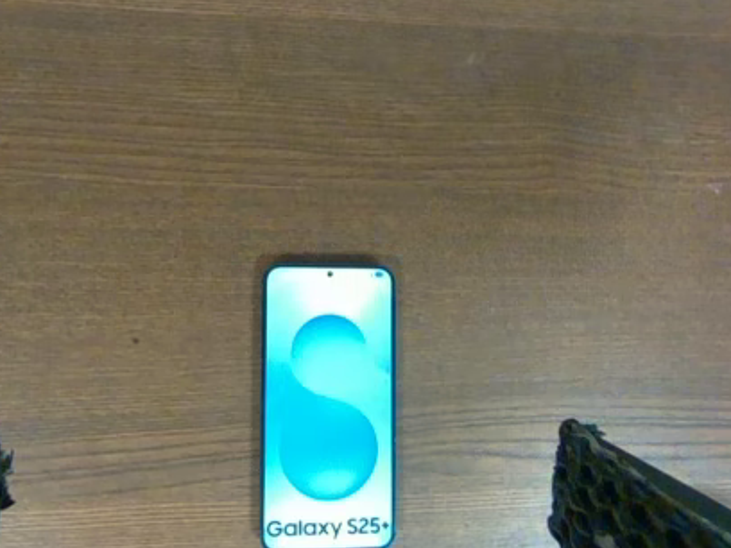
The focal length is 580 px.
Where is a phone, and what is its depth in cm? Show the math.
Location: (330, 303)
Edge pixels: (264, 409), (395, 409)
Span in pixels = 395 - 264 = 131 px
Actual span ~ 7.4 cm
Depth = focal length * actual span / span in pixels = 580 * 7.4 / 131 = 32.8 cm
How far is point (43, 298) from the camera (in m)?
0.321
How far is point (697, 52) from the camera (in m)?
0.387
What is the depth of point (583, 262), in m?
0.363
